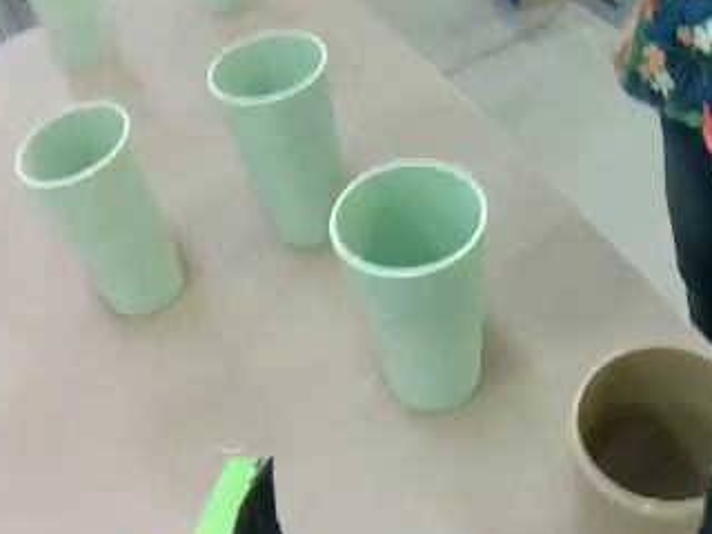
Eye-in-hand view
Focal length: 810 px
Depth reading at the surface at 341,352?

23 inches

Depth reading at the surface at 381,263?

20 inches

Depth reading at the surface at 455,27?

96 inches

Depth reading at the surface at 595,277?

23 inches

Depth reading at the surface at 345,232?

18 inches

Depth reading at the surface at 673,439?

15 inches

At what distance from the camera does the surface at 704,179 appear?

36 inches

